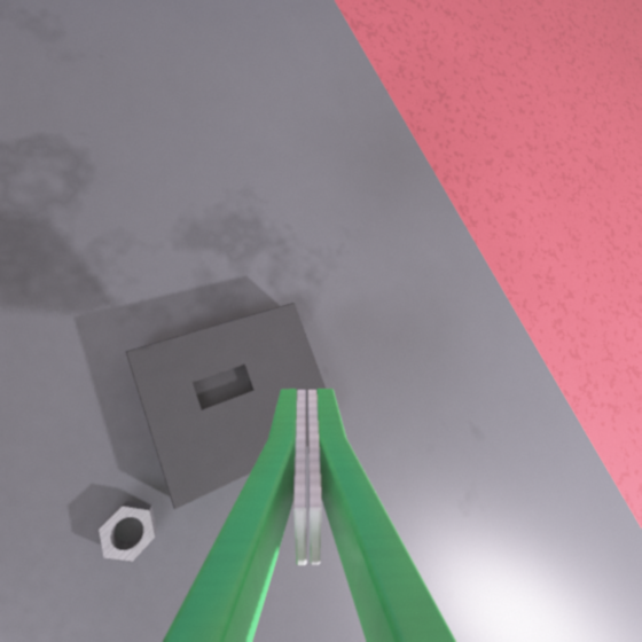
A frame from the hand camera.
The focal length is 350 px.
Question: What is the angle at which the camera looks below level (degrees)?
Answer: 66

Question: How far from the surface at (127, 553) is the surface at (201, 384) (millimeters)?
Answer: 61

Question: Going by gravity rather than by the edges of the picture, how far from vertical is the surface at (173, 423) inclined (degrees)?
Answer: 90

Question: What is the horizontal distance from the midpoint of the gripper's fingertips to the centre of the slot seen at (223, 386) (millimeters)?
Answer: 24

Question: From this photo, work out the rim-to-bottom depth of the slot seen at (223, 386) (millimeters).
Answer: 5

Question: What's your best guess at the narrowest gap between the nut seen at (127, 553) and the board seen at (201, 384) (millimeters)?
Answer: 8

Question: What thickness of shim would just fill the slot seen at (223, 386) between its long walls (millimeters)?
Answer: 12

